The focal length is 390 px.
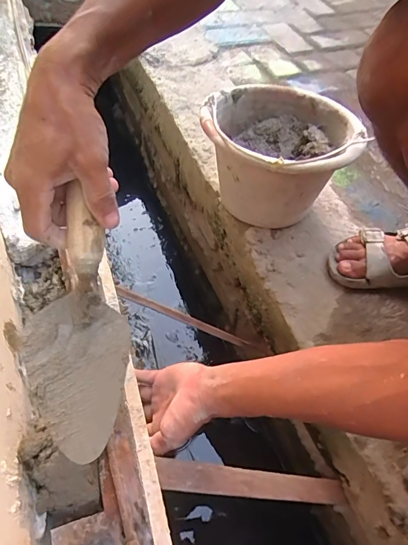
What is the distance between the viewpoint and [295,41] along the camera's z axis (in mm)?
1103

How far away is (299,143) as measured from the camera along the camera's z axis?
0.670 meters

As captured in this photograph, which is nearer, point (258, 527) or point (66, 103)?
point (66, 103)

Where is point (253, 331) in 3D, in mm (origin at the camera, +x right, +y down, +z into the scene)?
(91, 109, 717)

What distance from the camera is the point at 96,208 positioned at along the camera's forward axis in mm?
303

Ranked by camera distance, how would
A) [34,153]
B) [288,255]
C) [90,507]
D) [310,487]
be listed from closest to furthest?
[34,153], [90,507], [310,487], [288,255]

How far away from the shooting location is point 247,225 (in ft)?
2.163

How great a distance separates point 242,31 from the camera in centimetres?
111.4

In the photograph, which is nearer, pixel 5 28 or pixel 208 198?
pixel 208 198

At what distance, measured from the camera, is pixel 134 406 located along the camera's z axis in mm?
426

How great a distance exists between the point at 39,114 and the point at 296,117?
1.673 feet

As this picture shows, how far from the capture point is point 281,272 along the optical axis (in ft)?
2.002

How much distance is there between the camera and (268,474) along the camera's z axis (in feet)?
1.654

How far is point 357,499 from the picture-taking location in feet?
1.651

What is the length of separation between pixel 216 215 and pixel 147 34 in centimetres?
43.2

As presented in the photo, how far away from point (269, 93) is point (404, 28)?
0.395 m

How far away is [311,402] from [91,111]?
12.33 inches

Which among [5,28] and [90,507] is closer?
[90,507]

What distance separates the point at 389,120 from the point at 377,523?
1.534 ft

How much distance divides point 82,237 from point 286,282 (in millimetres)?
370

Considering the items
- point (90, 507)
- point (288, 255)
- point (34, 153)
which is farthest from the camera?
point (288, 255)

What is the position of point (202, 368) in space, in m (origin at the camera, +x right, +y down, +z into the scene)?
(-0.001, 0.108, 0.436)

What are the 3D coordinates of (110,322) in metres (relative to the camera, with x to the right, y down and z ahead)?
(-0.086, 0.045, 0.356)
